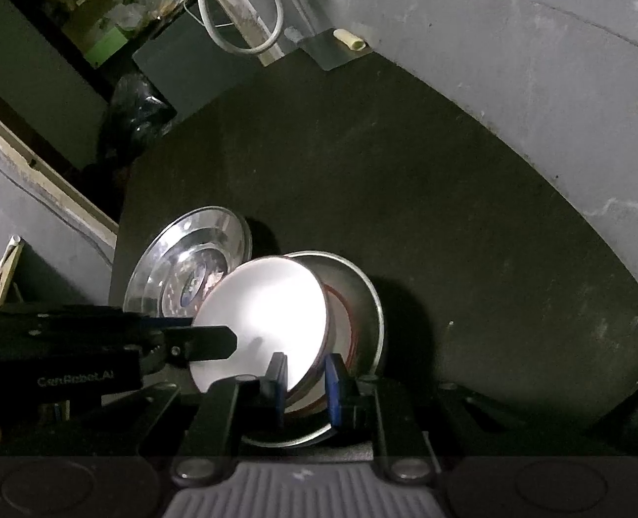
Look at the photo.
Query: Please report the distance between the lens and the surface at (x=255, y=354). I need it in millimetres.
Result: 170 mm, roughly.
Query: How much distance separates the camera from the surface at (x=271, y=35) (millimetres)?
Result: Roughly 695 mm from the viewpoint.
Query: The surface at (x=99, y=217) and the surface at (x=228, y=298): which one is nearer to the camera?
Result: Pretty sure it's the surface at (x=228, y=298).
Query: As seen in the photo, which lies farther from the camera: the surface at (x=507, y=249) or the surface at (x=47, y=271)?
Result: I'd go with the surface at (x=47, y=271).
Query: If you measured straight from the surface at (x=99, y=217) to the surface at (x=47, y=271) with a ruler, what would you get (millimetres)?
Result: About 289 mm apart.
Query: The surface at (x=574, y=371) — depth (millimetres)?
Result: The camera is 167 mm from the surface at (x=574, y=371).
